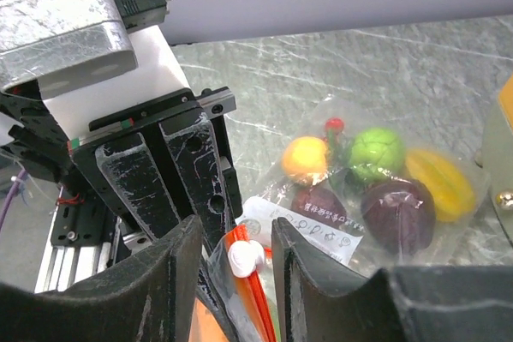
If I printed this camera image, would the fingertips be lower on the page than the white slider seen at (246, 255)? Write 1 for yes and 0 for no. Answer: 0.
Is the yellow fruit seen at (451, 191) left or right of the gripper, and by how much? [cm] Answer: Just about 22.8 centimeters right.
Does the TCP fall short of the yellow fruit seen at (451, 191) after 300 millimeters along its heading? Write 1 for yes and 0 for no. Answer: 0
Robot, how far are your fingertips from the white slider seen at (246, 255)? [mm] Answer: 16 millimeters from the fingertips.
